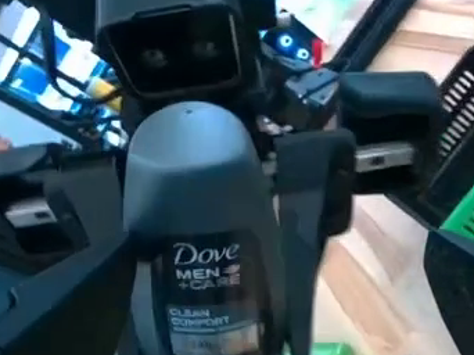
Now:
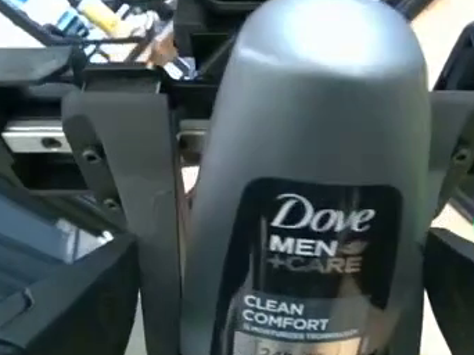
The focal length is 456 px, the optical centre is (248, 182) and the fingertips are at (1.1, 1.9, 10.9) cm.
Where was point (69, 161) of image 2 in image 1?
[56, 227]
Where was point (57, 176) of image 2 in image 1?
[49, 240]
